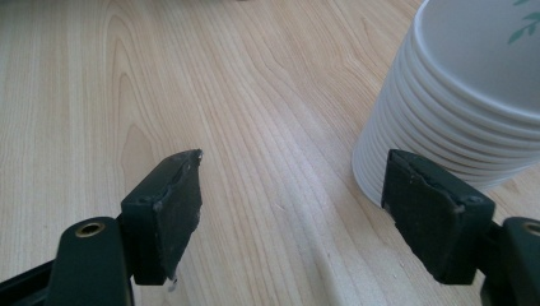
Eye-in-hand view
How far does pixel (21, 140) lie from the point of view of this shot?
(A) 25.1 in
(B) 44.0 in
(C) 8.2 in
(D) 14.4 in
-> (C) 8.2 in
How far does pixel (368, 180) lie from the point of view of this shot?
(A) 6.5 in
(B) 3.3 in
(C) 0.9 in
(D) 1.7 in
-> (A) 6.5 in
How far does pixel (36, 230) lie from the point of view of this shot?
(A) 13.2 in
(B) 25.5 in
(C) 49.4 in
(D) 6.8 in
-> (D) 6.8 in
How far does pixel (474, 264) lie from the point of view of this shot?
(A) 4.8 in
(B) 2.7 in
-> (B) 2.7 in
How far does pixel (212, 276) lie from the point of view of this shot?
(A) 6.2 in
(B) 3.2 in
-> (A) 6.2 in
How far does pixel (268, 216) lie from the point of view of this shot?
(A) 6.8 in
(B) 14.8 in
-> (A) 6.8 in
